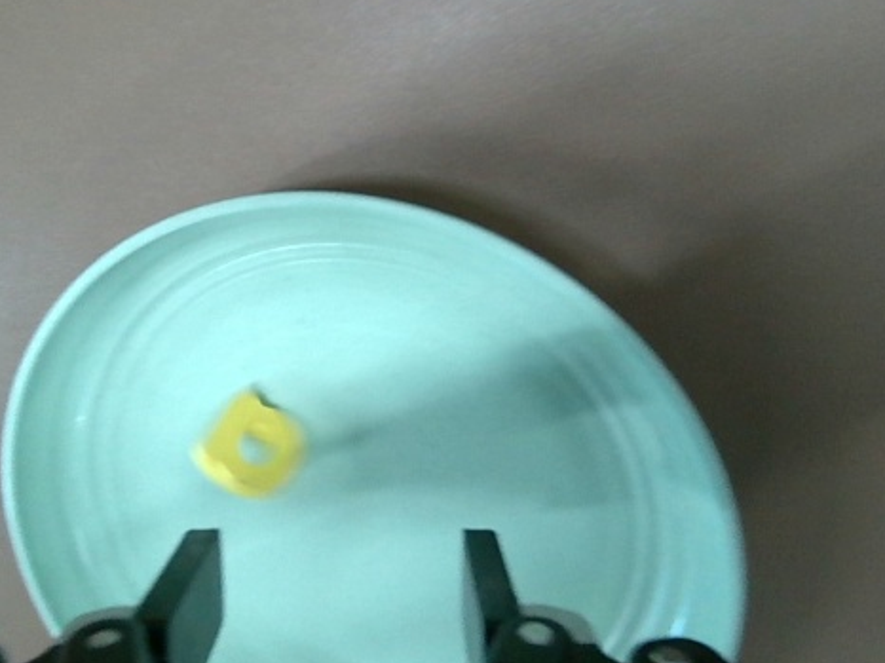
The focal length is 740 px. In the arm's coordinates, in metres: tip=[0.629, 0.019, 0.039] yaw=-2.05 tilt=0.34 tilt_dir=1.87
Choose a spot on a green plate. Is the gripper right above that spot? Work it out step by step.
Green plate: pixel (462, 388)
Going straight down, the gripper lands at: (385, 466)
Error right in the image ≈ 0.021 m
Error up in the image ≈ 0.025 m
Image right, in the arm's axes = (cos(yaw), sin(yaw)) = (cos(-2.05), sin(-2.05)) = (-0.461, -0.887)
Image up, in the arm's axes = (-sin(yaw), cos(yaw)) = (0.887, -0.461)
Move = error right × image right + error up × image up = 0.021 × (-0.461, -0.887) + 0.025 × (0.887, -0.461) = (0.012, -0.030) m
Target = tip + move = (0.629, 0.019) + (0.012, -0.030) = (0.641, -0.011) m
Distance to move = √(0.012² + (-0.030)²) = 0.032 m
Lined up (within 0.02 m)? 0.032 ≥ 0.02, so no
